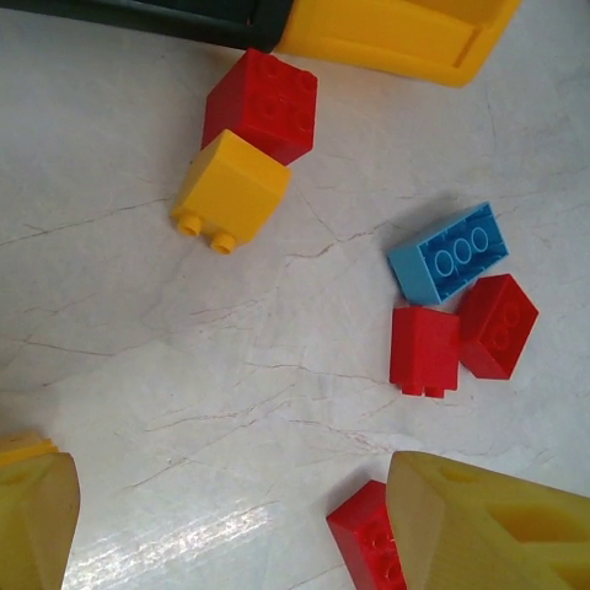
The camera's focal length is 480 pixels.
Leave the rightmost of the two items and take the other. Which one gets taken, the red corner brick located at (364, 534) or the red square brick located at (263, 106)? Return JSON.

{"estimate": "the red square brick"}

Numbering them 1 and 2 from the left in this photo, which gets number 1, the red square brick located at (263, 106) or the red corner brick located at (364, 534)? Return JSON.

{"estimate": "the red square brick"}

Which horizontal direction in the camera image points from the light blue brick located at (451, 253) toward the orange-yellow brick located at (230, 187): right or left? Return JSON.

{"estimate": "left"}

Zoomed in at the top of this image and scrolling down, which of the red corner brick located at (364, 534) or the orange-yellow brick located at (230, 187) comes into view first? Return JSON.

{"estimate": "the orange-yellow brick"}

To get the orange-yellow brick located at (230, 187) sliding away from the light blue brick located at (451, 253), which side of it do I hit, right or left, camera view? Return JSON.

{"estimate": "right"}

